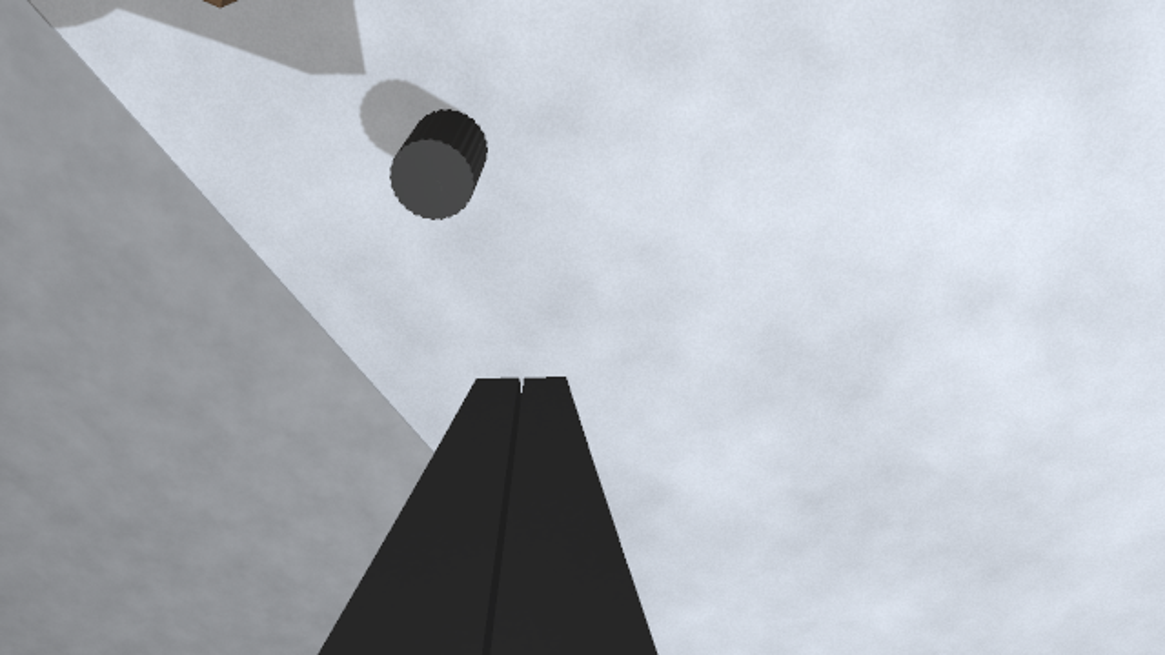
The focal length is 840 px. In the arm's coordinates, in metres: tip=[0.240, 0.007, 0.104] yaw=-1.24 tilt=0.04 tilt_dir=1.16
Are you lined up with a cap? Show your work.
Cap: at (439, 164)
Going straight down, the gripper lands at: (564, 170)
Gap right in the image ≈ -0.028 m
Gap up in the image ≈ 0.011 m
Image right, in the arm's axes = (cos(yaw), sin(yaw)) = (cos(-1.24), sin(-1.24)) = (0.325, -0.946)
Image up, in the arm's axes = (-sin(yaw), cos(yaw)) = (0.946, 0.325)
Move = gap right * image right + gap up * image up = -0.028 * (0.325, -0.946) + 0.011 * (0.946, 0.325) = (0.001, 0.030) m
New position = tip + move = (0.240, 0.007) + (0.001, 0.030) = (0.241, 0.037) m
Distance to move = sqrt(0.001^2 + 0.030^2) = 0.030 m
Lined up (within 0.02 m)? 0.030 >= 0.02, so no
